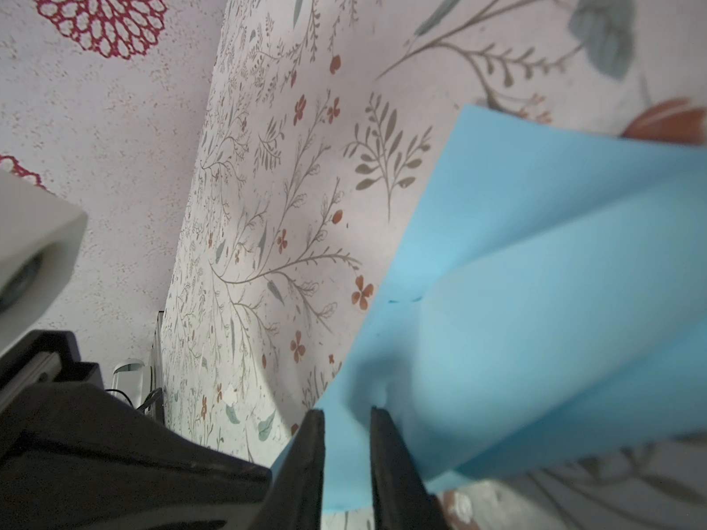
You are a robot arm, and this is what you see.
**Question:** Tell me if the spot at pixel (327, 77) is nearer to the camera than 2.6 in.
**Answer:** No.

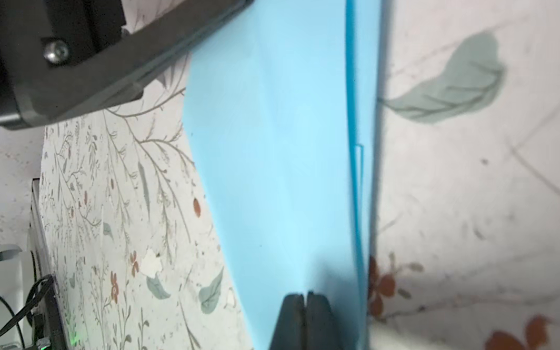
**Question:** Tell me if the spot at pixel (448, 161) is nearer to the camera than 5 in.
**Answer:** Yes.

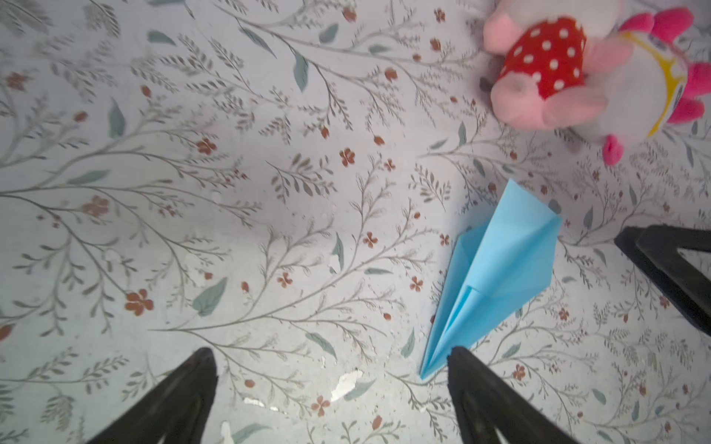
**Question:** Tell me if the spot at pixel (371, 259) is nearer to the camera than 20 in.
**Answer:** Yes.

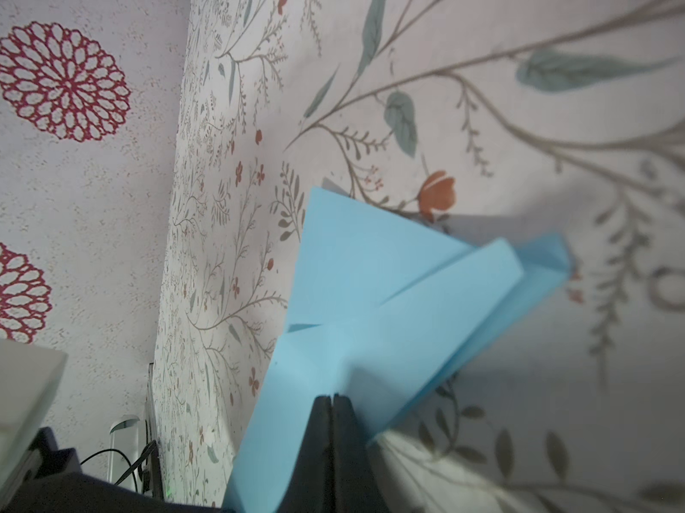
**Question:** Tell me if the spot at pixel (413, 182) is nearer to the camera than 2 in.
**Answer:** No.

